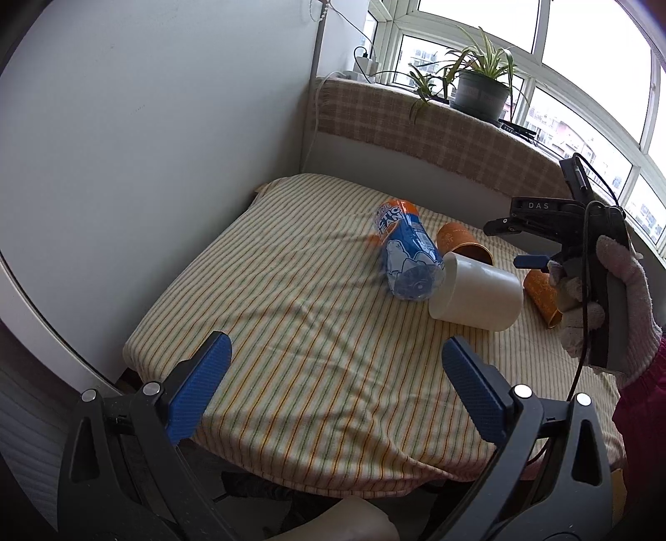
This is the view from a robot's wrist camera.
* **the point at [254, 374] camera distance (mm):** 190
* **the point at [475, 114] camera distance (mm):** 448
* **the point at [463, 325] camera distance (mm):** 260
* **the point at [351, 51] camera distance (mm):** 519
